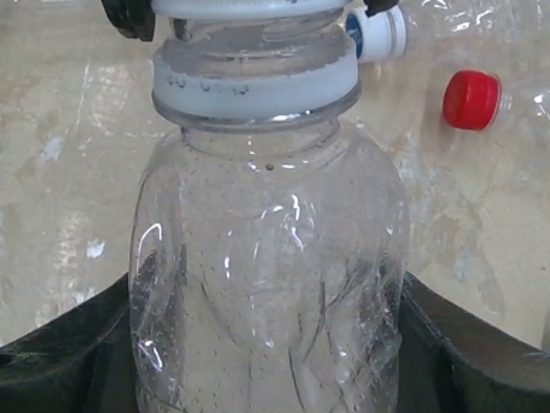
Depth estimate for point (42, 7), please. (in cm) 28.5
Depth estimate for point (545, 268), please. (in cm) 32.7
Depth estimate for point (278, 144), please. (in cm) 8.3
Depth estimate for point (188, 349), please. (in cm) 8.9
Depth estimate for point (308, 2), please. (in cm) 7.1
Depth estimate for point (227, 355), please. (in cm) 8.7
